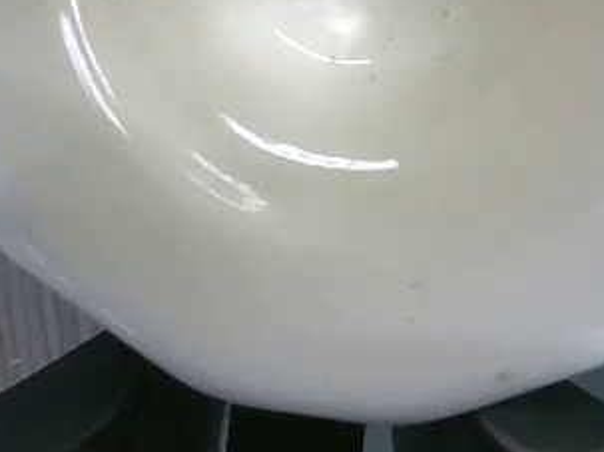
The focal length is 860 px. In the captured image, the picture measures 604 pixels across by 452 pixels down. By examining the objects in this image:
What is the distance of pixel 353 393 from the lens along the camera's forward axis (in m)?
0.085

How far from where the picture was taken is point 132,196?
0.084m

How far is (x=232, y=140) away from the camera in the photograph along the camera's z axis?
0.087 m

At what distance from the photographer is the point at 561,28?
0.281ft

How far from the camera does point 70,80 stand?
82 millimetres

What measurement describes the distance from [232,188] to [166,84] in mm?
12

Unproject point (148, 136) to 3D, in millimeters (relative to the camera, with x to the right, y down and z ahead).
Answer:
(-15, -9, 84)

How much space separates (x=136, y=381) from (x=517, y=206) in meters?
0.043

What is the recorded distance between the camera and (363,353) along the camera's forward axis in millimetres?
84

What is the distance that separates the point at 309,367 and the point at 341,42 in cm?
3.5

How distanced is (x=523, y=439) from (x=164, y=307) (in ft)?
0.115

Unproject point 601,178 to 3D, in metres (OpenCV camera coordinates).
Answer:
(0.029, -0.005, 0.083)

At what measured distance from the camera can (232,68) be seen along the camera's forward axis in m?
0.090

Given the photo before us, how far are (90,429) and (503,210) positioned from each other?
0.043 metres

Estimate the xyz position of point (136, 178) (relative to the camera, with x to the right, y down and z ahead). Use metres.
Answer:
(-0.016, -0.005, 0.084)

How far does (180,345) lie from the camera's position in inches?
3.30

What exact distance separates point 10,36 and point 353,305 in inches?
1.62

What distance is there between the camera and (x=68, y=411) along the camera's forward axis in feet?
0.270
